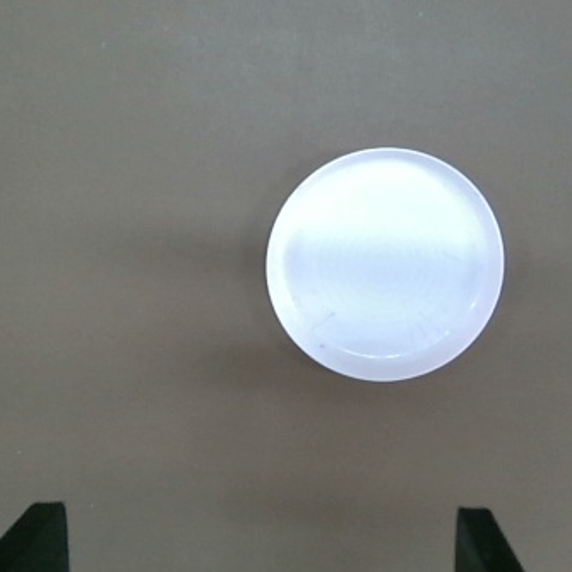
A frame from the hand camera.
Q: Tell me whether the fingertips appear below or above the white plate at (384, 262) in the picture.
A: Below
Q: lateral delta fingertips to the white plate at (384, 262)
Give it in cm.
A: Right 7.1 cm
